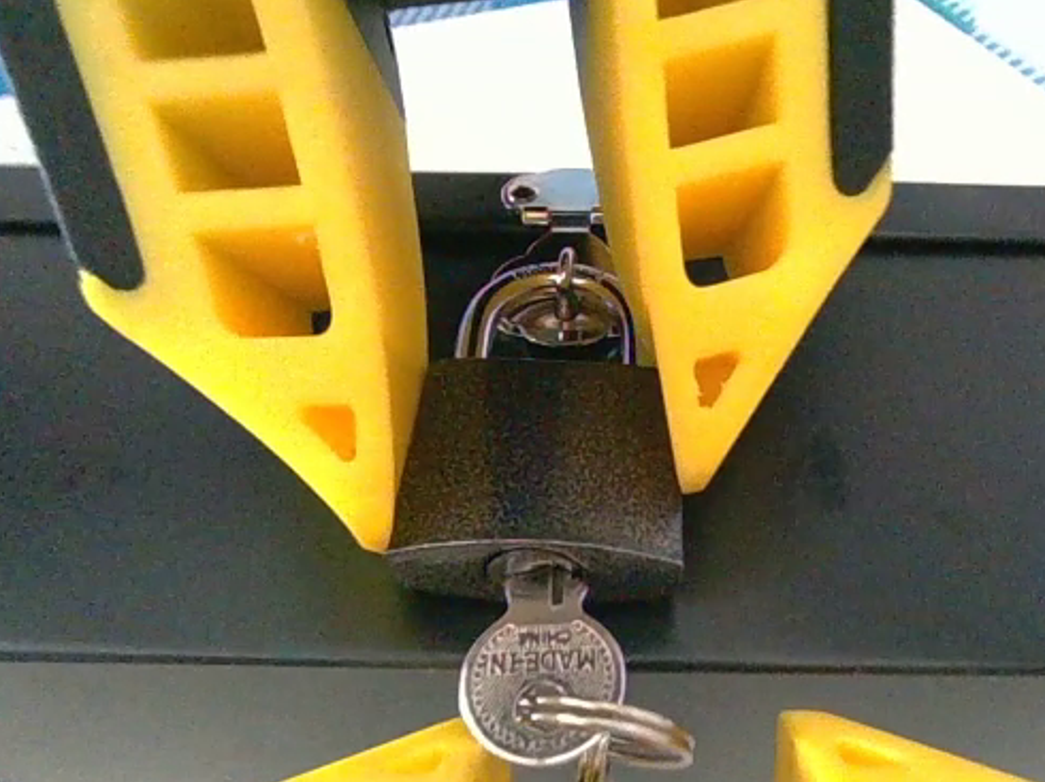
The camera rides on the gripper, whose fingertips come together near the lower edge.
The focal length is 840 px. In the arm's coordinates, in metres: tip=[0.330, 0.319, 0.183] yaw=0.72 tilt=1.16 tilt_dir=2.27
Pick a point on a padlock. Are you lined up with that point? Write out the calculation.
Padlock: at (536, 474)
Going straight down, the gripper lands at: (641, 759)
Gap right in the picture ≈ -0.012 m
Gap up in the picture ≈ 0.023 m
Picture right, in the arm's axes = (cos(yaw), sin(yaw)) = (cos(0.72), sin(0.72)) = (0.752, 0.659)
Picture up, in the arm's axes = (-sin(yaw), cos(yaw)) = (-0.659, 0.752)
Move = gap right × picture right + gap up × picture up = -0.012 × (0.752, 0.659) + 0.023 × (-0.659, 0.752) = (-0.024, 0.009) m
Target = tip + move = (0.330, 0.319) + (-0.024, 0.009) = (0.306, 0.328) m
Distance to move = √((-0.024)² + 0.009²) = 0.026 m
Lined up (within 0.02 m)? 0.026 ≥ 0.02, so no
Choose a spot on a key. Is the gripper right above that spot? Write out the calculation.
Key: at (542, 676)
Going straight down, the gripper lands at: (641, 759)
Gap right in the picture ≈ -0.011 m
Gap up in the picture ≈ 0.004 m
Picture right, in the arm's axes = (cos(yaw), sin(yaw)) = (cos(0.72), sin(0.72)) = (0.752, 0.659)
Picture up, in the arm's axes = (-sin(yaw), cos(yaw)) = (-0.659, 0.752)
Move = gap right × picture right + gap up × picture up = -0.011 × (0.752, 0.659) + 0.004 × (-0.659, 0.752) = (-0.011, -0.004) m
Target = tip + move = (0.330, 0.319) + (-0.011, -0.004) = (0.319, 0.315) m
Distance to move = √((-0.011)² + (-0.004)²) = 0.012 m
Lined up (within 0.02 m)? 0.012 < 0.02, so yes
